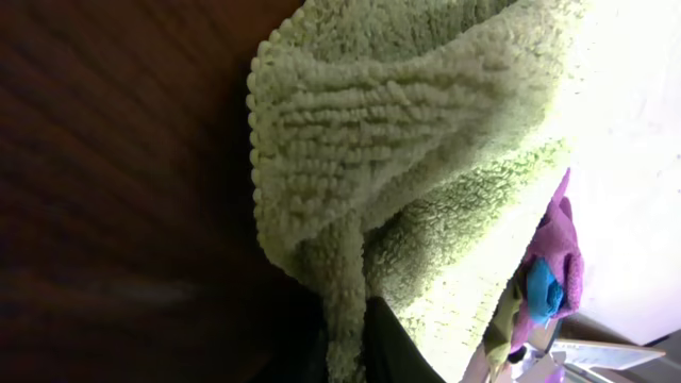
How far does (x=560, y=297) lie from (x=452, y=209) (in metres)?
0.449

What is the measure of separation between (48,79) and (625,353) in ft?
5.573

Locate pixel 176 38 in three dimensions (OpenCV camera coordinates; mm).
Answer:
(-22, -20, 46)

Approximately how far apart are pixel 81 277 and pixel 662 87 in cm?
57.7

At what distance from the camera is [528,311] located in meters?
0.451

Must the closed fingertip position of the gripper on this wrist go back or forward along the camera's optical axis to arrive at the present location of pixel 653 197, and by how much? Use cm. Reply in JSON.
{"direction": "forward", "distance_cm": 47.7}

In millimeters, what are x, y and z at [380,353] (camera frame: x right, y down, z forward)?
(7, 31, 66)

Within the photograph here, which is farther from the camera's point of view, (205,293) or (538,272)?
(538,272)

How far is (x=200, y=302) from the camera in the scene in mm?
65

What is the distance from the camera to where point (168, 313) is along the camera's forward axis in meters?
0.060

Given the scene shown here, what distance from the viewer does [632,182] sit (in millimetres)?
568

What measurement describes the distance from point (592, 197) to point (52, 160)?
2.609 ft

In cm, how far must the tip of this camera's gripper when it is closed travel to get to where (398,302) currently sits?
2.5

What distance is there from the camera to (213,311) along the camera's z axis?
6.9cm

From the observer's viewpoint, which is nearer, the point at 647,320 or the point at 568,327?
the point at 647,320

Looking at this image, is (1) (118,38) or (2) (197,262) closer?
(1) (118,38)

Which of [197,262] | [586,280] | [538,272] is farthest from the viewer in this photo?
[586,280]

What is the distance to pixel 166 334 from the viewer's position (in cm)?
6.1

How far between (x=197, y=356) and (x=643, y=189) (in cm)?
73.0

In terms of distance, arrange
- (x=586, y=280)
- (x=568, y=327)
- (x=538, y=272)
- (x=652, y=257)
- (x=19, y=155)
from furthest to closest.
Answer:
1. (x=568, y=327)
2. (x=586, y=280)
3. (x=652, y=257)
4. (x=538, y=272)
5. (x=19, y=155)

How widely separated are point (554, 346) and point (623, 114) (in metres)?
1.058

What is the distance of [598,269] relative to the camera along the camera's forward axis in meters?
0.872

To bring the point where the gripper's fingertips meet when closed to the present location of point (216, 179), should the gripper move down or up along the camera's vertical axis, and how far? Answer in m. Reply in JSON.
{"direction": "up", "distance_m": 0.036}

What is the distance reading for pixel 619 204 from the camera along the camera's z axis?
2.061 ft

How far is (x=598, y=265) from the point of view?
85.6 cm

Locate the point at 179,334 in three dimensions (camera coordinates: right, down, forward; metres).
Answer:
(-0.030, 0.027, 0.064)

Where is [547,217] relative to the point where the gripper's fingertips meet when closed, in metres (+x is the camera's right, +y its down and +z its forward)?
(0.262, -0.001, 0.343)
